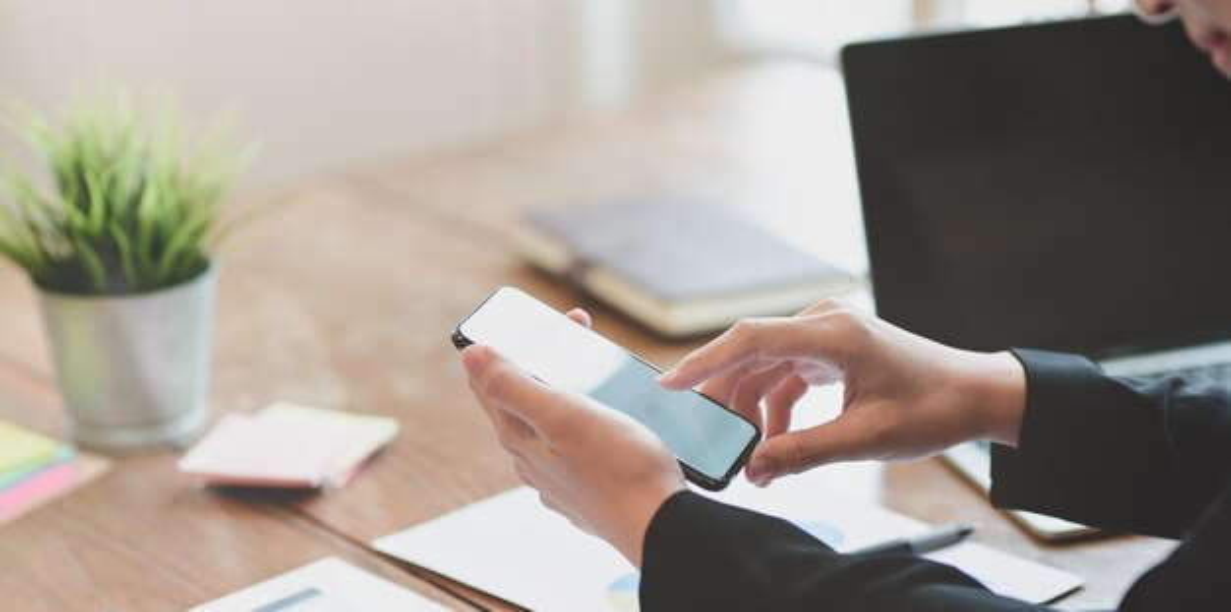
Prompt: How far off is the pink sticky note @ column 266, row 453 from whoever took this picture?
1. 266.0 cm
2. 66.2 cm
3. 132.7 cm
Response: 3

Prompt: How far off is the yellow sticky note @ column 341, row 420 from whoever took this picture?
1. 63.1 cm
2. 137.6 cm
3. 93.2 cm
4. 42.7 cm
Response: 2

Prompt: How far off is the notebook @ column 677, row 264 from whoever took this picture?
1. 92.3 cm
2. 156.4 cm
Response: 2

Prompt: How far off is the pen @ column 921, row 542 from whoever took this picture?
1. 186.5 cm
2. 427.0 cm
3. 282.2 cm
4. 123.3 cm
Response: 4

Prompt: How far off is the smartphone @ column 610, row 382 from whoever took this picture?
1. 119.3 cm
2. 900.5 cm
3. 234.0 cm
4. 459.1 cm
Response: 1

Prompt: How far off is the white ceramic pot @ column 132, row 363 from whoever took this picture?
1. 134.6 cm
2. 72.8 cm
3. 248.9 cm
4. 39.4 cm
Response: 1

